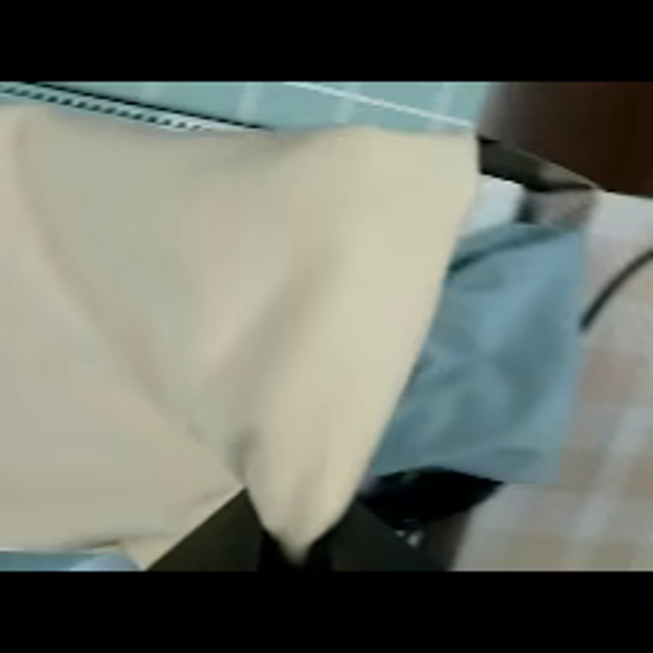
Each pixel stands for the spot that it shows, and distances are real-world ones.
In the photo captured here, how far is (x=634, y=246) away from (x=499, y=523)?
0.658 feet

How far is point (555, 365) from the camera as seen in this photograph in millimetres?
426

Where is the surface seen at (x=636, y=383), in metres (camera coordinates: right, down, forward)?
(0.237, 0.014, 0.449)

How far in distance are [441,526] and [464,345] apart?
126 millimetres

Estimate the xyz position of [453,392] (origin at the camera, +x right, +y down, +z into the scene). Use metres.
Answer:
(0.107, 0.018, 0.420)

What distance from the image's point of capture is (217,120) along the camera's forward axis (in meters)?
0.374

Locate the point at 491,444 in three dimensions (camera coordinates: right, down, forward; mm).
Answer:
(132, 52, 426)

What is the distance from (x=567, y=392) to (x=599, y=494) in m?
0.089

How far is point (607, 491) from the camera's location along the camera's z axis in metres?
0.467

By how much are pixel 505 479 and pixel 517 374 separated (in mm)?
73

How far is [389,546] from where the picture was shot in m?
0.143

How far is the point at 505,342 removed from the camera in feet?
1.380

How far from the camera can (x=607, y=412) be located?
451mm

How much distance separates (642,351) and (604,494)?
0.337 feet

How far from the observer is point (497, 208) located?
405 mm

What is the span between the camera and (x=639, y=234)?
0.422 m

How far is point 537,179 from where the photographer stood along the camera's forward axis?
1.337 feet

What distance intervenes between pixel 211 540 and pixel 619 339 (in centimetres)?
38.1
